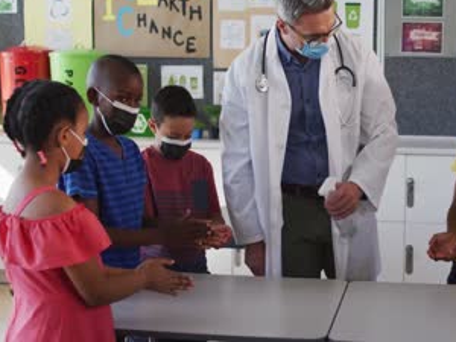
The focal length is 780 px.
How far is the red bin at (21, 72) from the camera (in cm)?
425.8
